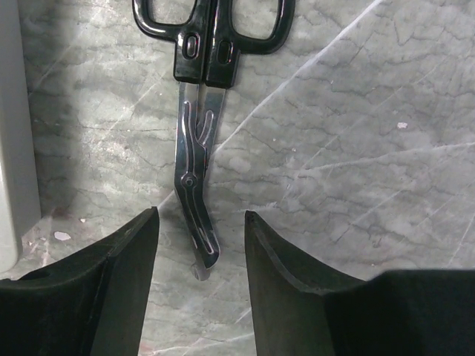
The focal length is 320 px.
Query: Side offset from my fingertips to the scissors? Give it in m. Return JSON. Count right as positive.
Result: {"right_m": 0.005}
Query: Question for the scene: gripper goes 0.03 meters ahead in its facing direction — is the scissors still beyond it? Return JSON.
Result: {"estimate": true}
